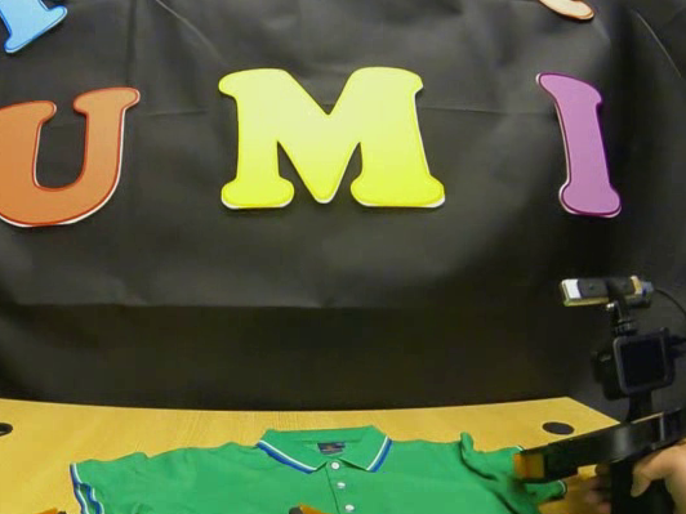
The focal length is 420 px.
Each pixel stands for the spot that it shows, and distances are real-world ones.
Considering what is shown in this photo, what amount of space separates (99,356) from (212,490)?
350mm

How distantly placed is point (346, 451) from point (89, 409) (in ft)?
1.350

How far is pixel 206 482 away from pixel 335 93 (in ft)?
2.169

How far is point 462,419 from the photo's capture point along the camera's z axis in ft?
1.918

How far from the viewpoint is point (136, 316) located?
1.841 ft

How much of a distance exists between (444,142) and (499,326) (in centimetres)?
34.5

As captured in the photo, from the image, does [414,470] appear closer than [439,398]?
Yes

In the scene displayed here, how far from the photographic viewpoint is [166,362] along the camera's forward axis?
56.4cm

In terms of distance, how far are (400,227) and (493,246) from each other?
16.6cm

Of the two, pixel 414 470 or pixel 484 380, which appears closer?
pixel 414 470

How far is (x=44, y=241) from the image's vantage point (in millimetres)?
546

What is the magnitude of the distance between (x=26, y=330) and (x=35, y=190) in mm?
282

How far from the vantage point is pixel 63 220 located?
1.833 feet

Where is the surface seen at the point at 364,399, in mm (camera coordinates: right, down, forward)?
(43, 246, 613)

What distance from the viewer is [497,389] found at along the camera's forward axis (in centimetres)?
65.9

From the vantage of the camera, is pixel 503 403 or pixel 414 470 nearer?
pixel 414 470

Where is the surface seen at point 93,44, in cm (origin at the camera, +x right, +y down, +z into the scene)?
(-41.2, -51.3, 61.2)

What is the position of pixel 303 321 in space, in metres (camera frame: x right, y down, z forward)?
(-0.058, 0.108, 0.606)

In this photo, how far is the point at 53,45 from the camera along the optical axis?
0.596 metres

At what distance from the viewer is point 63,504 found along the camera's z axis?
25.6 cm

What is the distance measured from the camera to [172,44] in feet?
2.061
